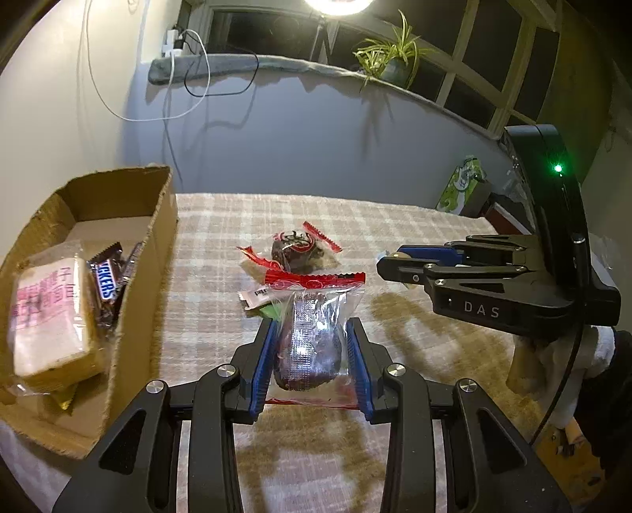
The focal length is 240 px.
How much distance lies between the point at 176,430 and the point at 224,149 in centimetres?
71.4

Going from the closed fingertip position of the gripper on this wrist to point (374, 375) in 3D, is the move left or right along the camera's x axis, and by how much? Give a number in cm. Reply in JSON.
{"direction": "right", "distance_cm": 2.1}

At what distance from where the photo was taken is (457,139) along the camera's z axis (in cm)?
72.1

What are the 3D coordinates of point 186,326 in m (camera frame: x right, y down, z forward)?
(-0.098, 0.050, 0.168)

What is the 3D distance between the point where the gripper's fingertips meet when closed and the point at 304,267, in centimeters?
11.2

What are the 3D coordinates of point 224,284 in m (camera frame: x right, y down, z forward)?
(-0.076, 0.020, 0.204)

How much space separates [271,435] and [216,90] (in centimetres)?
70.8

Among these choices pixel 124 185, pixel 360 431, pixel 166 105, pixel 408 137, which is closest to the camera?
pixel 360 431

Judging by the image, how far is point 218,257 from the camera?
0.223 metres

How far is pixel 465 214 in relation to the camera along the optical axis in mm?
845

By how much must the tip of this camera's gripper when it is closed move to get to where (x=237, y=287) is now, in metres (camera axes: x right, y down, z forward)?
(-0.064, -0.013, 0.075)

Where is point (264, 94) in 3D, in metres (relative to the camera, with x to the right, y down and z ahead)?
(-0.125, -0.450, 0.532)

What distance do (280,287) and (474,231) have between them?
1.424 ft

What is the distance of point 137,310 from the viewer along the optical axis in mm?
118

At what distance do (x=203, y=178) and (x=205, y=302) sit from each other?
0.614 meters

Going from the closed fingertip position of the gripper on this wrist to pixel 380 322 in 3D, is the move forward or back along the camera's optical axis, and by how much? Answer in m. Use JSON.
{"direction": "forward", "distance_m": 0.081}

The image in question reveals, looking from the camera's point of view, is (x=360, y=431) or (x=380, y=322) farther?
(x=380, y=322)

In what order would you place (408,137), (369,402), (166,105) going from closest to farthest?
1. (369,402)
2. (166,105)
3. (408,137)

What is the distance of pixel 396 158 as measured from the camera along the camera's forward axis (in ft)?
2.478

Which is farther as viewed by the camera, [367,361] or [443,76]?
[443,76]

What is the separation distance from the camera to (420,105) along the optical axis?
61.7cm

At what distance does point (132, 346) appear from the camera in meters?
0.105

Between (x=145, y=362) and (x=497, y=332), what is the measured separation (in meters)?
0.354

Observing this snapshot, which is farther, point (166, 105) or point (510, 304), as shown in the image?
point (166, 105)

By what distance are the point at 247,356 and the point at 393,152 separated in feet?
2.714

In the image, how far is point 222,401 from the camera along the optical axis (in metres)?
0.060

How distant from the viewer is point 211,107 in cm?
52.0
